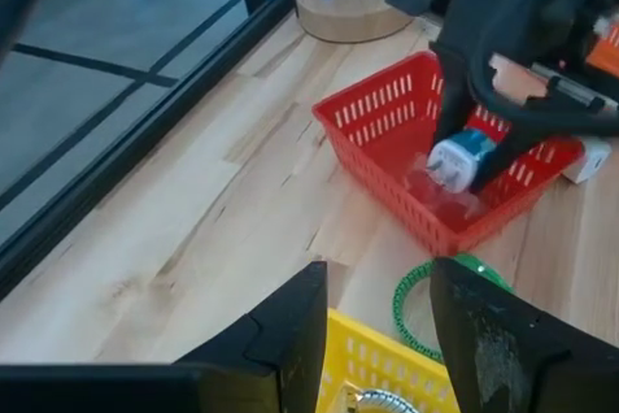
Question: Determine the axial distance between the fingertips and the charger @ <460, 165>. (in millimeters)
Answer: 150 millimeters

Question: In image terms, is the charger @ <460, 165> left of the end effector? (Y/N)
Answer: N

